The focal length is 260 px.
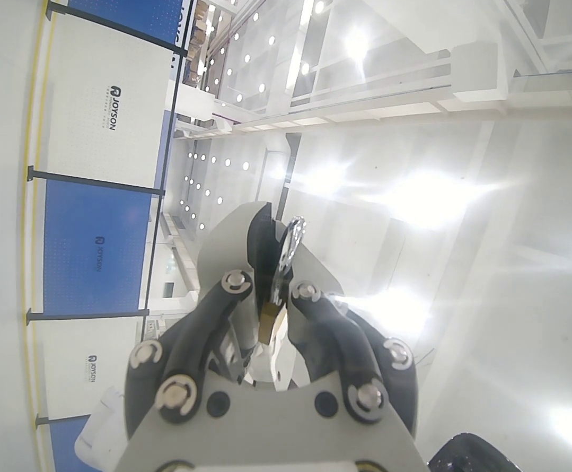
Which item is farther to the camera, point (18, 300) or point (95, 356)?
point (95, 356)

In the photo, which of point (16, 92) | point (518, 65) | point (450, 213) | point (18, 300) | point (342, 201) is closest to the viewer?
point (16, 92)

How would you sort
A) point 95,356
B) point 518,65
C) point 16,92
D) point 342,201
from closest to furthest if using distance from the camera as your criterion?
point 16,92
point 95,356
point 518,65
point 342,201

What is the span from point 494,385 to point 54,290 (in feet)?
20.92

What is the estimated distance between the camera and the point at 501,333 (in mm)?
4116

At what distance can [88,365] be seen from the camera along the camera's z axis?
110.07 inches

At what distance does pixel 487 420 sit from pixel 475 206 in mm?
3651

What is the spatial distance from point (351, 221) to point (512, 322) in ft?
12.28

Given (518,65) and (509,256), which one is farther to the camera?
(509,256)

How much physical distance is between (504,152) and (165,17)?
5320 millimetres

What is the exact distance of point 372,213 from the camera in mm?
6227

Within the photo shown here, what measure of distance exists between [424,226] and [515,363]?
2711mm

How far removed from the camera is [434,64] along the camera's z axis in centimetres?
435.8

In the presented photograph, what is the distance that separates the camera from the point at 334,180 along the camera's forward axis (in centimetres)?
725.6

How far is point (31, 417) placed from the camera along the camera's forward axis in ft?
8.55

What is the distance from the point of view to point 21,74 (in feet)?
5.26

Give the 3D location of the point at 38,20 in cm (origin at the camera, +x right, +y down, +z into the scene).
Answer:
(-191.4, -166.3, 163.0)

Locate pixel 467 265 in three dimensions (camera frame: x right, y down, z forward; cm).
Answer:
(331.7, 54.0, 462.7)

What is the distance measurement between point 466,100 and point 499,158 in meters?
1.28

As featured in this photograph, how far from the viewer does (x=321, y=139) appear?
25.333ft

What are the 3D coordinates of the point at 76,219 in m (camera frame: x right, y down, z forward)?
(-2.074, -0.162, 2.360)

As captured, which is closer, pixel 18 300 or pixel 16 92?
pixel 16 92

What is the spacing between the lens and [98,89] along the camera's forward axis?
82.86 inches
